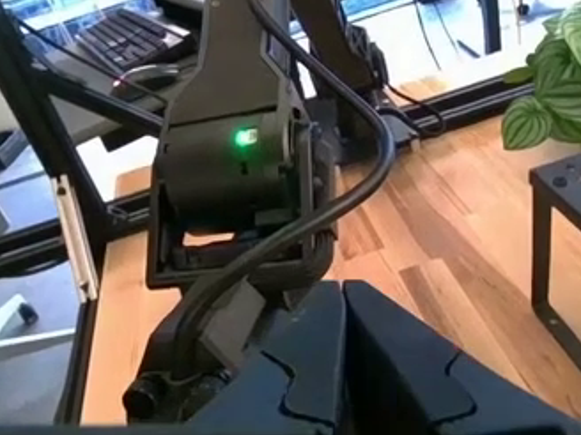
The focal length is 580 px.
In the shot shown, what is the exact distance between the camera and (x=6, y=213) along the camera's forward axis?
108.01 inches

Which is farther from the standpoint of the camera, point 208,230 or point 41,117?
point 41,117

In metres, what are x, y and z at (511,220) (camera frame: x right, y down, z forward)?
(0.225, 0.003, 0.582)

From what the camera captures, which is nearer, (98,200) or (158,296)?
(158,296)

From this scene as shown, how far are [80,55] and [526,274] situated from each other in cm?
104.2

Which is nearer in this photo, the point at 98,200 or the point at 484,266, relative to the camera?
the point at 484,266

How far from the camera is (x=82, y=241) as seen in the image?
0.678 metres

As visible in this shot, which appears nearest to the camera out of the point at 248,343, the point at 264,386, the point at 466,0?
the point at 264,386

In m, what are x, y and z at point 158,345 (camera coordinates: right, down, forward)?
(-0.045, 0.044, 0.197)

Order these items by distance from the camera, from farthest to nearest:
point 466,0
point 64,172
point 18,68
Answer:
1. point 466,0
2. point 64,172
3. point 18,68

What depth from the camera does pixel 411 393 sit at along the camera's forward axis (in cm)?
6.5

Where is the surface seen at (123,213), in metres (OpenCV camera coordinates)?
(-0.222, -0.006, 0.764)

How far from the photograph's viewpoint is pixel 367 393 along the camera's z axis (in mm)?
84

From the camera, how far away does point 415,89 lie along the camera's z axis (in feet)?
2.868

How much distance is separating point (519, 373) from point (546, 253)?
3.74 inches

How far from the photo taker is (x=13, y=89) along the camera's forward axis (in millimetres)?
623

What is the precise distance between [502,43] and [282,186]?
3.012 m

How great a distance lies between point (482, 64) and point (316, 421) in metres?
0.903

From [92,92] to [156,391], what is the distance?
0.526 meters

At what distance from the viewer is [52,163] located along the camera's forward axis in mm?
674

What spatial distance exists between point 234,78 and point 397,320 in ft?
0.678

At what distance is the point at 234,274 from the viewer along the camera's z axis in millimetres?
217

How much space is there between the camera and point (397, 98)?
867mm
